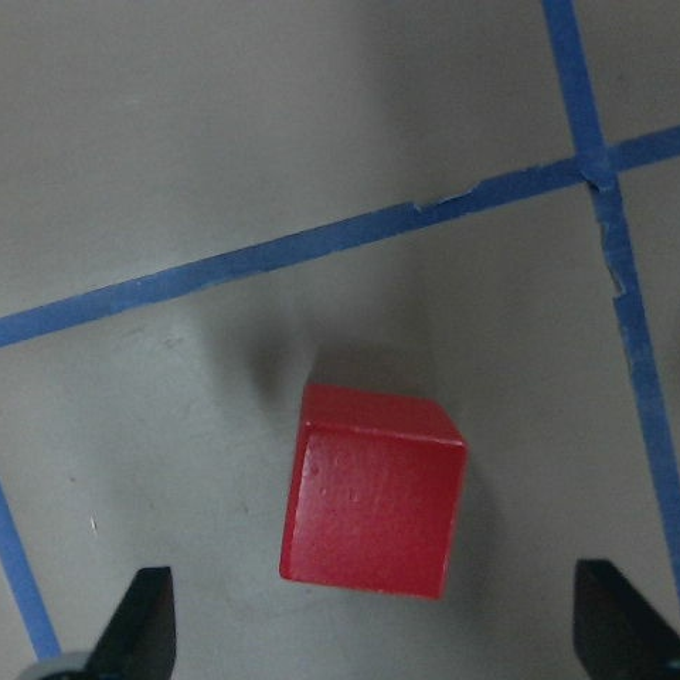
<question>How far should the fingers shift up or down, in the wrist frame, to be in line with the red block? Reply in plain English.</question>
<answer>On the wrist cam picture, the red block is away from where the fingers aim, vertically, by 18 millimeters up.</answer>
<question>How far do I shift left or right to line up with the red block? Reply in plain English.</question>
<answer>I need to move sideways to line up with the red block, and the move is 5 millimeters right.</answer>
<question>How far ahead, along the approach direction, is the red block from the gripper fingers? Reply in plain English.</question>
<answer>The red block lies ahead of the gripper tips, along the gripper axis, by 28 millimeters.</answer>
